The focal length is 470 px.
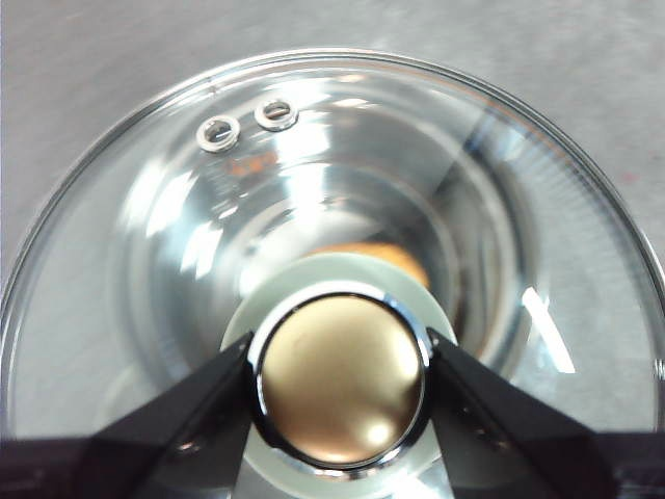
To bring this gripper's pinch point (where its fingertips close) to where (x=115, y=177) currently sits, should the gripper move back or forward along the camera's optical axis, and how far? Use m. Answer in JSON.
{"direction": "forward", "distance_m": 0.055}

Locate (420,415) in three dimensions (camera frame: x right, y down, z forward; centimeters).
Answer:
(1.4, 3.0, 8.5)

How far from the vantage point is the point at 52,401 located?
1.195ft

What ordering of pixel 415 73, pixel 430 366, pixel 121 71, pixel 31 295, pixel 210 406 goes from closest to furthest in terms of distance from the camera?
pixel 210 406
pixel 430 366
pixel 31 295
pixel 415 73
pixel 121 71

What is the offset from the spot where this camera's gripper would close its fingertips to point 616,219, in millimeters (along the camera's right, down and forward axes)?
(104, -38, 46)

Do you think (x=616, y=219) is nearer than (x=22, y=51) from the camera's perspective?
Yes

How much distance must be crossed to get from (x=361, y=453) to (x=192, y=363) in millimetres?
140

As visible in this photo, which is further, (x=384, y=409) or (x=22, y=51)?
(x=22, y=51)

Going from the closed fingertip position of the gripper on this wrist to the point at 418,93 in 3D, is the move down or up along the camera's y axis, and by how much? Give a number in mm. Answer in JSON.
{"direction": "up", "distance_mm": 94}

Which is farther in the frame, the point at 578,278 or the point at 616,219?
the point at 578,278

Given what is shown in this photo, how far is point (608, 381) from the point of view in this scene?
14.85 inches

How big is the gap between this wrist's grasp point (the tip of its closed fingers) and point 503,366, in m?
0.115

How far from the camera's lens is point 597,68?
47.2 cm

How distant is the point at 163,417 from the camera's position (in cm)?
7.4

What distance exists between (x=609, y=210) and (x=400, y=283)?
0.337 ft

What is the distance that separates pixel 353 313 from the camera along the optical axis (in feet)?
0.330

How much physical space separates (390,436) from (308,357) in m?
0.026

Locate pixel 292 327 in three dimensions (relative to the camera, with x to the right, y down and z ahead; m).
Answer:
(-0.010, 0.017, 0.100)

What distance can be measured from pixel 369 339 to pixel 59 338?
363 mm

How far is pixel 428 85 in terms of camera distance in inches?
7.86

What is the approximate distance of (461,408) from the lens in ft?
0.291

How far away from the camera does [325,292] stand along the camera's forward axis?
0.102 metres

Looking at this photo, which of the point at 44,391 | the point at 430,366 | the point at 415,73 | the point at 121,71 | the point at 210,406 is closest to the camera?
the point at 210,406

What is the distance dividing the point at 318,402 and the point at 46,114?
0.469 meters

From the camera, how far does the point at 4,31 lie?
46.8 centimetres

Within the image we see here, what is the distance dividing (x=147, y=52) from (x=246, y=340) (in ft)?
1.468

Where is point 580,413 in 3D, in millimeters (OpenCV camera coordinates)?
(188, 128, 372)
